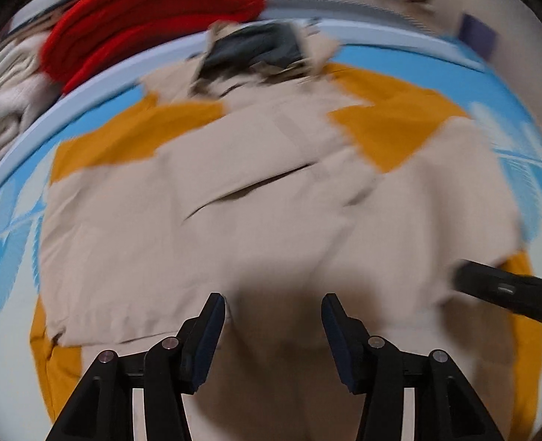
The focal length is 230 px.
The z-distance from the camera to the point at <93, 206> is 18.6 cm.
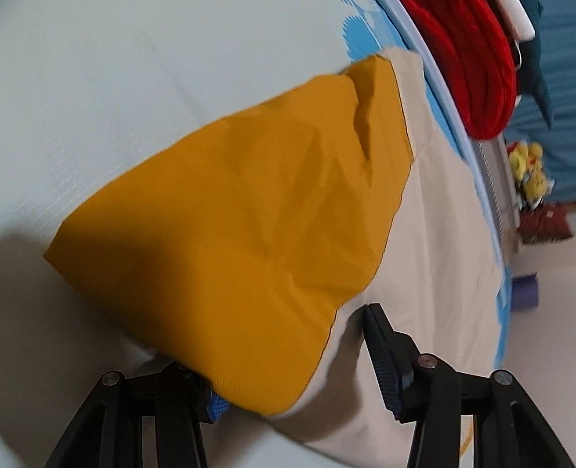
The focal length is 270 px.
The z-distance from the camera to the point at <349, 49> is 25.2 cm.
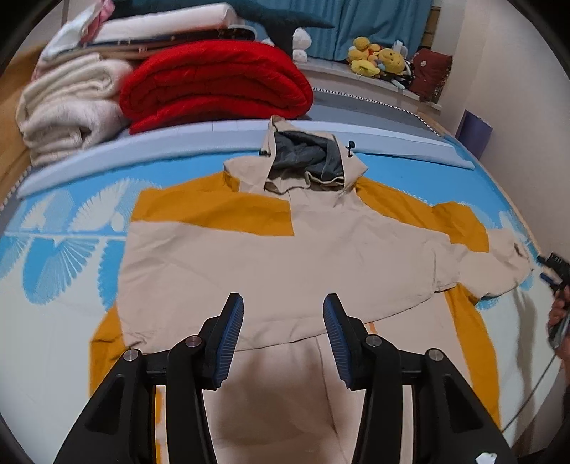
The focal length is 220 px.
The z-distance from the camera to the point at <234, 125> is 52.5 cm.
